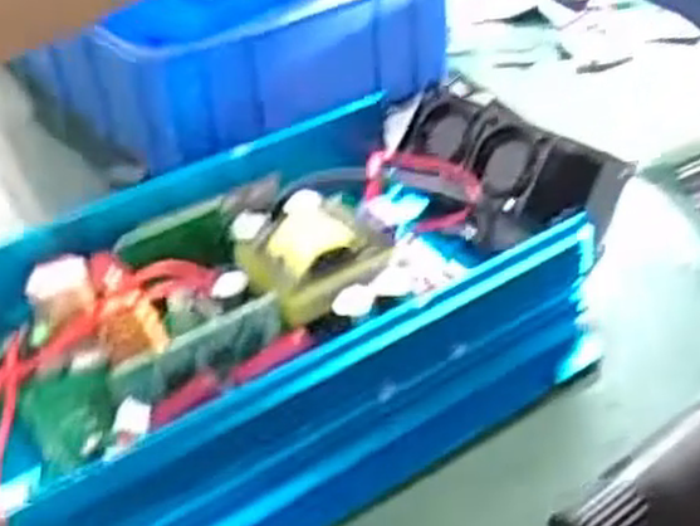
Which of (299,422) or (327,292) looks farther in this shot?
(327,292)

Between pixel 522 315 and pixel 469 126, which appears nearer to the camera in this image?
pixel 522 315

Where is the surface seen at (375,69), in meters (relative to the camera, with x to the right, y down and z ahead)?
(0.014, -0.103, 0.524)

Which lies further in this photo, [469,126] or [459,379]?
[469,126]

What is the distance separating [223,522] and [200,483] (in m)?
0.02

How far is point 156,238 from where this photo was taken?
40.1 centimetres

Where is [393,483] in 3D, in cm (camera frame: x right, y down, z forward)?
(1.5, 7.6, 34.3)

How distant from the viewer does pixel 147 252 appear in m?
0.40

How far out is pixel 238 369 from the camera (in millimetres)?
346

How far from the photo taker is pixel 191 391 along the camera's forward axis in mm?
336

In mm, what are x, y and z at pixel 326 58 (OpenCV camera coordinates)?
(-12, -106, 512)

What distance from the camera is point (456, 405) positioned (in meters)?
0.36

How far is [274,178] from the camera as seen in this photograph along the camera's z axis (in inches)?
17.30

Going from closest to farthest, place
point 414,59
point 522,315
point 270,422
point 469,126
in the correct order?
point 270,422 < point 522,315 < point 469,126 < point 414,59

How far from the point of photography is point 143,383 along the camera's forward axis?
33.0 centimetres

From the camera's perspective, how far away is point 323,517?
33.4 cm

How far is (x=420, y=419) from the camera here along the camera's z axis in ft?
1.15

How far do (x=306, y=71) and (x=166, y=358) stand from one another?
0.735 feet

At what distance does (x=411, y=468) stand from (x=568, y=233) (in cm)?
10.2

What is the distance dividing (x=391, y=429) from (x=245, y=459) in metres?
0.05

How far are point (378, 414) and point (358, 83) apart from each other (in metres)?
0.24

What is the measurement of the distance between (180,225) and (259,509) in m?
0.13

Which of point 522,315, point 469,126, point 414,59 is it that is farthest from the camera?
point 414,59
